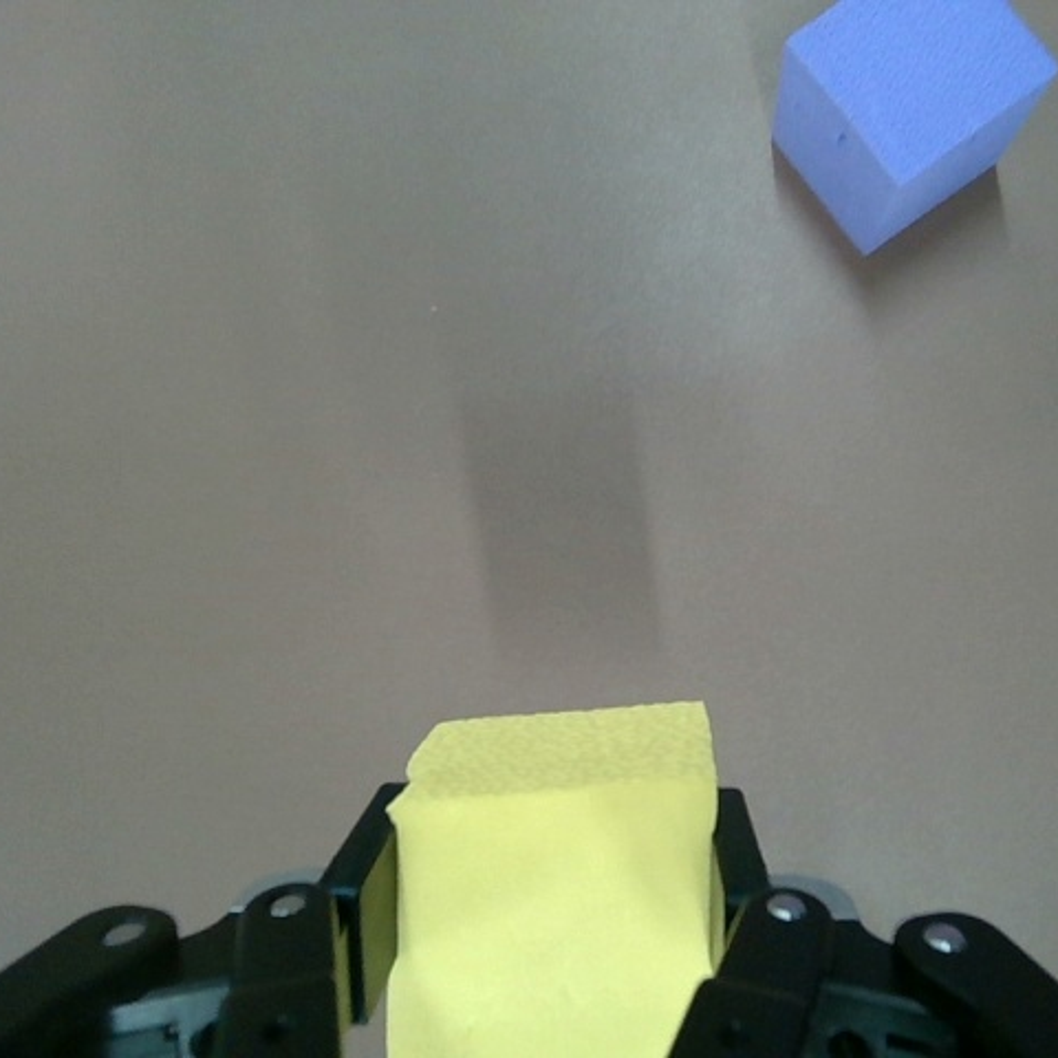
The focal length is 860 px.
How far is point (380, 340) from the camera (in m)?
0.342
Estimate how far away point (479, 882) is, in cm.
13.3
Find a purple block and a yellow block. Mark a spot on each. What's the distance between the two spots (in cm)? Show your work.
Purple block: pixel (902, 93), depth ≈ 26.4 cm
Yellow block: pixel (554, 832), depth ≈ 13.4 cm
Gap in the image plane ≈ 21.0 cm
Depth gap = 26.4 − 13.4 = 13.0 cm
Total distance = √(gap in the image plane² + depth gap²) = √(21.0² + 13.0²) = 24.7 cm
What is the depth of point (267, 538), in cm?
34.5
